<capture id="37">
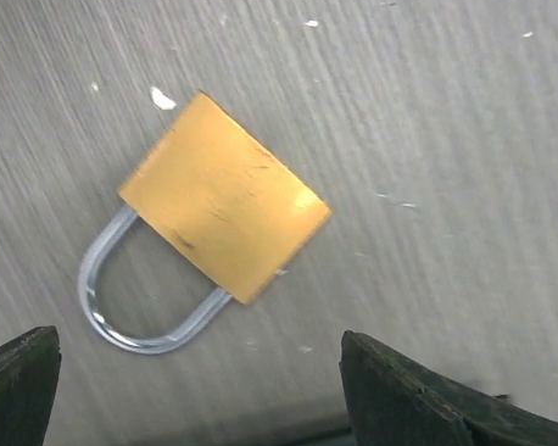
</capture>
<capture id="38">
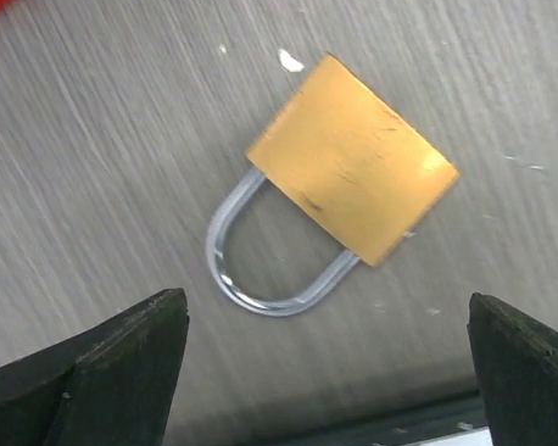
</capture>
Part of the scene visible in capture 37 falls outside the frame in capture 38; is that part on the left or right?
right
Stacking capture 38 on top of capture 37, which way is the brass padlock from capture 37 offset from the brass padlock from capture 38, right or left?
left
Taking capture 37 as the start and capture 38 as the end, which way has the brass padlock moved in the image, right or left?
right
